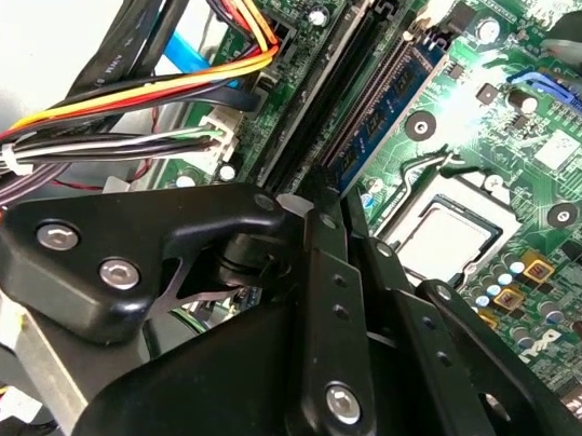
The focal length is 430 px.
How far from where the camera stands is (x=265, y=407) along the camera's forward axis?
0.067 metres

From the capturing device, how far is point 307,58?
0.156m

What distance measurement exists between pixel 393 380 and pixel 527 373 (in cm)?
3.9

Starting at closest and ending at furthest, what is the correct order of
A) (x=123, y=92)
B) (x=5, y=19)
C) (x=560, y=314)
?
(x=123, y=92)
(x=5, y=19)
(x=560, y=314)

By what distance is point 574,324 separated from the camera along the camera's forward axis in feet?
0.676

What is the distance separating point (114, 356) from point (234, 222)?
0.044 m

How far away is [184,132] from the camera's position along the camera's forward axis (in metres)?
0.138

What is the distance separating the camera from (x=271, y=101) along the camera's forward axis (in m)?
0.165

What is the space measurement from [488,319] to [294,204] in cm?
12.5

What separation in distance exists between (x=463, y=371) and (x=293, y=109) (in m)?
0.105

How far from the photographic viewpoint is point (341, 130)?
165mm

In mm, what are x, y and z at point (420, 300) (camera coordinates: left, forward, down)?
(-32, 105, 20)

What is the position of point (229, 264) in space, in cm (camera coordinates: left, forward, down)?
(1.7, 11.7, 1.3)

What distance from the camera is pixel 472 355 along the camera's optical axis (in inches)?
4.23

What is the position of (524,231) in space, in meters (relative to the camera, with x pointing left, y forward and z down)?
(-0.102, 0.185, 0.006)

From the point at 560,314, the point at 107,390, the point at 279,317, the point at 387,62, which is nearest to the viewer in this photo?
the point at 107,390

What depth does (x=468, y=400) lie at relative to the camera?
7.7cm

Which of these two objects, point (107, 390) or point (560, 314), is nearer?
point (107, 390)

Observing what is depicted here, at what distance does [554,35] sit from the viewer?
0.121 meters

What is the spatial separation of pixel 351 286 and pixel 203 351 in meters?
0.039

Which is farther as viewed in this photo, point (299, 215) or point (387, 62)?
point (387, 62)

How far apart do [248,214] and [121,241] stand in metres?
0.037
